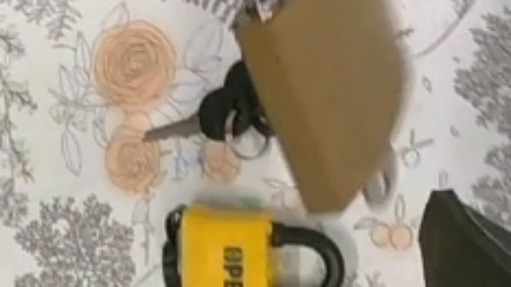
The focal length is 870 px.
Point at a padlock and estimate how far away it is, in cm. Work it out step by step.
Pixel: (218, 253)
Opposite edges: (163, 268), (345, 268)
Size in the image = 345 - 163 = 182 px
True size ~ 7.1 cm
Distance from the camera = focal length * true size / size in the image = 870 * 7.1 / 182 = 33.9 cm
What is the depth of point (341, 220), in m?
0.347
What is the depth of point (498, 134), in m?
0.328
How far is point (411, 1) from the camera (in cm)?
34.0
